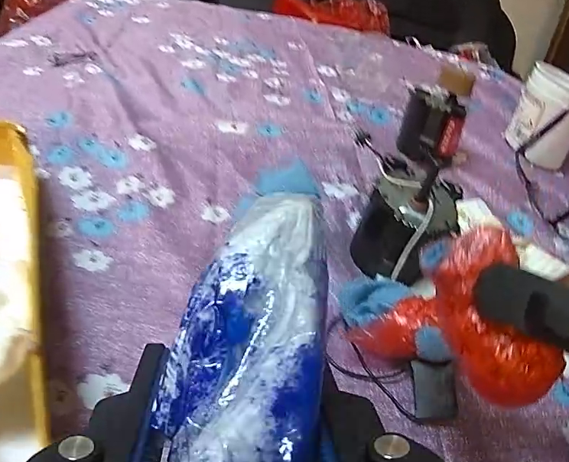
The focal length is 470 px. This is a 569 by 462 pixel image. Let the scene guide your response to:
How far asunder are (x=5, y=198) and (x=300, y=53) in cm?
43.6

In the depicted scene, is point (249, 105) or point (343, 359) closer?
point (343, 359)

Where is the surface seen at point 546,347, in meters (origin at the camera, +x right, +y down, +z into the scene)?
(0.085, 0.037, 0.132)

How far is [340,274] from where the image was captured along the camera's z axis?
0.293 metres

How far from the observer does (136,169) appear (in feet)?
1.065

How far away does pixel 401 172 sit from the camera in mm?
301

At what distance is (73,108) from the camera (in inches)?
14.25

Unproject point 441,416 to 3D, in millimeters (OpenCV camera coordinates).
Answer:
(81, 93, 216)

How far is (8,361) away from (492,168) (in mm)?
466

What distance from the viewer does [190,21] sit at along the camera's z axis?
0.612 metres

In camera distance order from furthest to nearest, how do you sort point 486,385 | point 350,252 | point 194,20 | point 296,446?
point 194,20 → point 350,252 → point 486,385 → point 296,446

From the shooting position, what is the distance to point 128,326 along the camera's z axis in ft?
0.744

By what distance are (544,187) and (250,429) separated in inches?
19.62

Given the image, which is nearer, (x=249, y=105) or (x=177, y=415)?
(x=177, y=415)

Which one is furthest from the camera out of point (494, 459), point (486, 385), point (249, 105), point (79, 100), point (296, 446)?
point (249, 105)

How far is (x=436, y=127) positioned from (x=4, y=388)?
0.384 m

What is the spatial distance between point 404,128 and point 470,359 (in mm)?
319

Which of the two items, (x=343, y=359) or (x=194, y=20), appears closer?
(x=343, y=359)

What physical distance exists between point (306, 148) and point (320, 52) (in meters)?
0.276

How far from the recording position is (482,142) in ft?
1.665

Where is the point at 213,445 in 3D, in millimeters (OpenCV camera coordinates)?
(-11, 35, 71)

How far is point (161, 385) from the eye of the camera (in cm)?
8.8

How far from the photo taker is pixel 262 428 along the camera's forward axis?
0.073 meters
